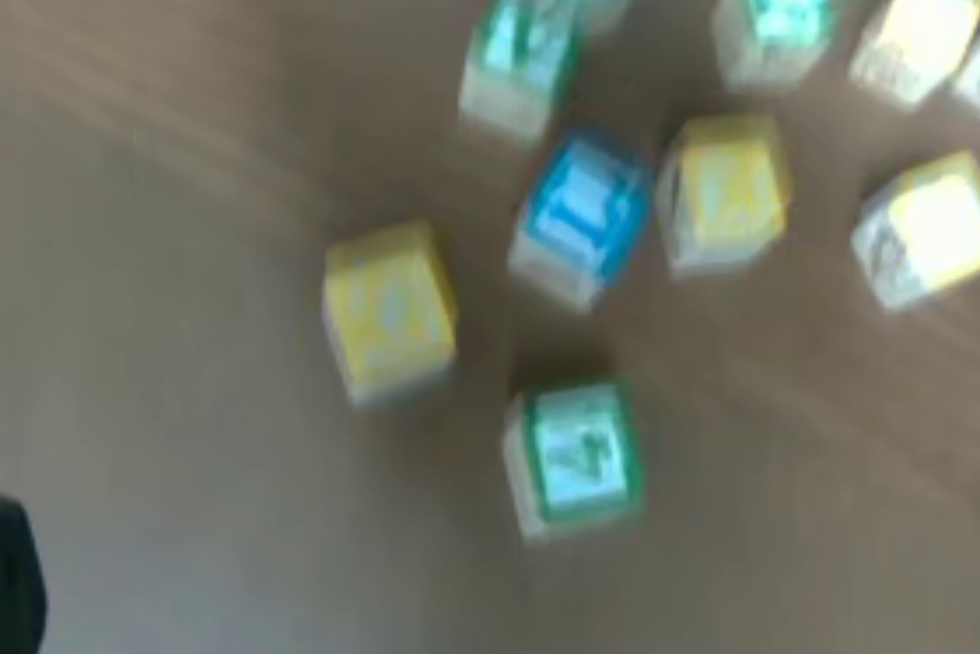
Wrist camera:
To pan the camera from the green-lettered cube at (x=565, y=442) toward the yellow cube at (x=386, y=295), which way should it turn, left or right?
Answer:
left
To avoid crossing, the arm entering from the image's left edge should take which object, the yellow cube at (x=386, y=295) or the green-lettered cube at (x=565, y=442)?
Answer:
the yellow cube
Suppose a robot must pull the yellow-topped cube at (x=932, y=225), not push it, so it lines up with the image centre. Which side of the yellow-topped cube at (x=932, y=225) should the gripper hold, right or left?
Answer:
left
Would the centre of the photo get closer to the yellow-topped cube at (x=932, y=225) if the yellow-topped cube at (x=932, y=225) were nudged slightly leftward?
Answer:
yes
